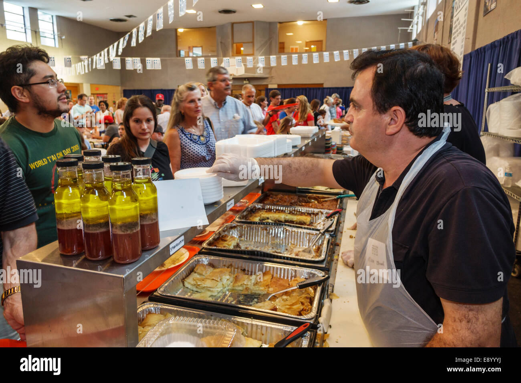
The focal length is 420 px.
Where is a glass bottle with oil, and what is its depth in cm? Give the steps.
Pixel: (124, 215)
Edges: (121, 162), (127, 262)
Size in the image = sqrt((127 - 121)^2 + (262 - 162)^2) = 100 px
True size ≈ 21.0 cm
Distance from the camera = focal length * true size / size in the image = 420 * 21.0 / 100 = 88.2 cm
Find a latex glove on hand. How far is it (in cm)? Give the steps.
Pixel: (235, 167)
Edges: (206, 170), (260, 169)
Size in the image = sqrt((260 - 206)^2 + (170 - 169)^2) = 54 px
True size ≈ 17.2 cm
Distance from the camera = focal length * true size / size in the image = 420 * 17.2 / 54 = 133.8 cm
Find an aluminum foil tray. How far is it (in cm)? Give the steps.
Pixel: (244, 323)
Edges: (139, 306), (309, 339)
Size in the image = sqrt((309 - 139)^2 + (339 - 306)^2) = 173 px
True size ≈ 53.2 cm
Distance from the camera = focal length * true size / size in the image = 420 * 53.2 / 173 = 129.2 cm
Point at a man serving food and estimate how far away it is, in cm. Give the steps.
Pixel: (414, 210)
Edges: (352, 62), (471, 346)
Size in the image = sqrt((471 - 352)^2 + (346 - 62)^2) = 308 px
True size ≈ 75.1 cm
Distance from the camera = focal length * true size / size in the image = 420 * 75.1 / 308 = 102.4 cm
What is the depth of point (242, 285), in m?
1.545
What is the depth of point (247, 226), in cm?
198.8
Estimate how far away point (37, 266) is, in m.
0.899
